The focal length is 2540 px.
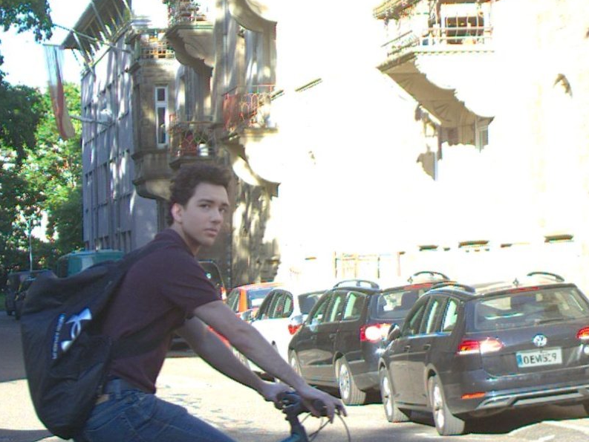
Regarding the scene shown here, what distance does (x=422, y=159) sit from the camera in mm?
52183

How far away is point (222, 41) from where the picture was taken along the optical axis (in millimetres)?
67447

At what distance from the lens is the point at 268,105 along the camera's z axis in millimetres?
64827

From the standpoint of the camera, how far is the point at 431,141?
143 feet

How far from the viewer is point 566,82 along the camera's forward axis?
114ft

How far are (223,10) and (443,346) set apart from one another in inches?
1796

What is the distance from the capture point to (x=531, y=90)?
3553cm

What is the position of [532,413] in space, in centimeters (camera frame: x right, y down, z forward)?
(249, 199, 2662)

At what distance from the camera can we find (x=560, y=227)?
3506 centimetres

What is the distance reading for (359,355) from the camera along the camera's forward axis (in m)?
31.0

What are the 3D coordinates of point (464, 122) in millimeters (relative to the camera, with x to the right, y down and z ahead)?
(2572, -1471, 38674)

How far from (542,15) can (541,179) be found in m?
2.24

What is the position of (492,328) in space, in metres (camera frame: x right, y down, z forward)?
(1.88, 1.02, 24.20)

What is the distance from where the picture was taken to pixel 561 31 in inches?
1373
